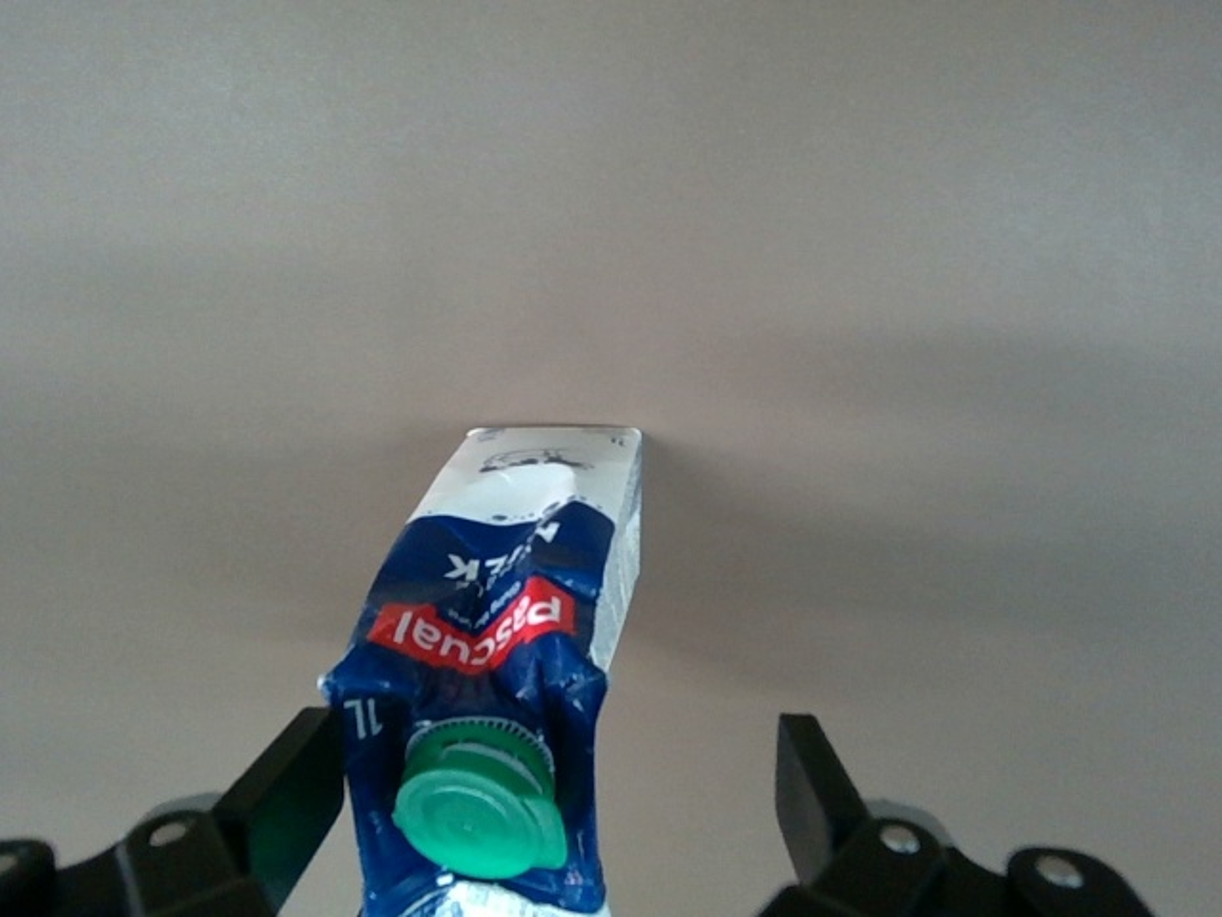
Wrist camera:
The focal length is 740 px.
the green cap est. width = 3.2 cm
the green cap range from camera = 13.8 cm
